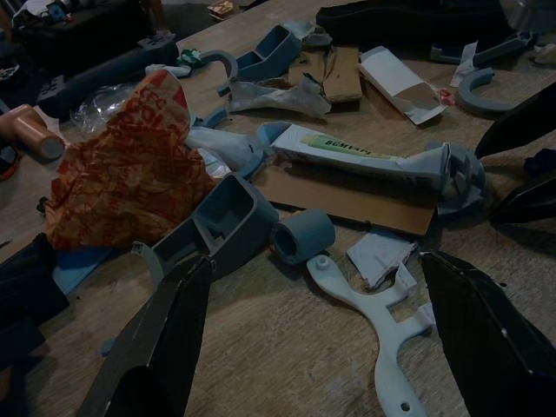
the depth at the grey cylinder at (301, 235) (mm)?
Roughly 211 mm.
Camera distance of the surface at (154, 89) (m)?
It's about 0.265 m away.
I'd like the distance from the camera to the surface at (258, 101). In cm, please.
Close to 36.2 cm.
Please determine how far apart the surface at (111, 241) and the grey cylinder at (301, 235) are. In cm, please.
Estimated: 15.2 cm.
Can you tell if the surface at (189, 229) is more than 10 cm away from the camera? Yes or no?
Yes.
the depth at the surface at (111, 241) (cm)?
Close to 26.6 cm.
